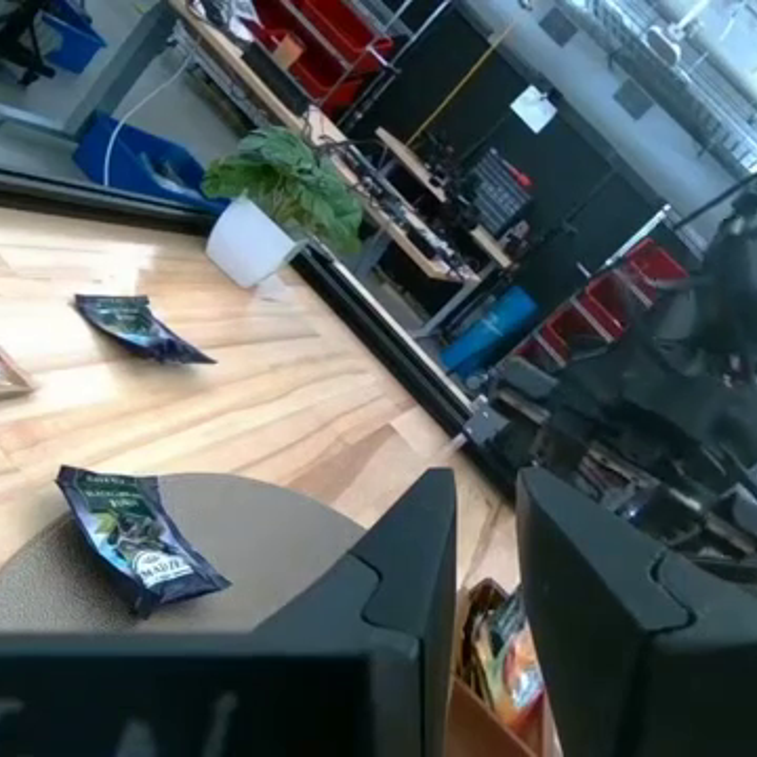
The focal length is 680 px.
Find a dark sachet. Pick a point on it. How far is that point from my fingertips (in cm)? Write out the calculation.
Where the fingertips would meet: pixel (489, 504), depth ≈ 11.0 cm
Dark sachet: pixel (118, 314), depth ≈ 43.2 cm
Ahead = object depth - fingertip depth = 43.2 - 11.0 = 32.2 cm
Right of the fingertips ≈ -20.6 cm
Down from the fingertips ≈ -6.4 cm
Total distance = sqrt(ahead^2 + right^2 + down^2) = sqrt(32.2^2 + (-20.6)^2 + (-6.4)^2) = 38.8 cm
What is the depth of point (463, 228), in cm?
410.6
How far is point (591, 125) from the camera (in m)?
4.488
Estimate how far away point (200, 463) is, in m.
0.387
